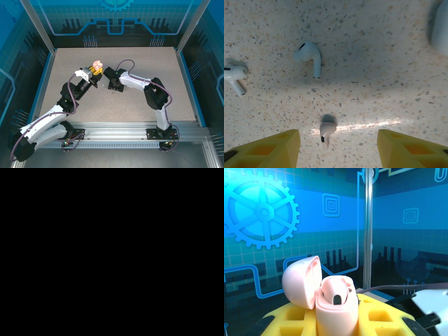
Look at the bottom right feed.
As for point (370, 259) and the open pink charging case seen at (336, 311), the farther away is point (370, 259).
Comparing how far point (391, 223) and point (229, 240) are from the camera, the nearer is point (229, 240).
In this image, the depth of point (365, 259) is roughly 93.3 cm.
The distance from point (365, 259) to the open pink charging case seen at (336, 311) is 89.8 cm.
From the viewpoint of this photo, point (242, 209) is 48.2 cm away.
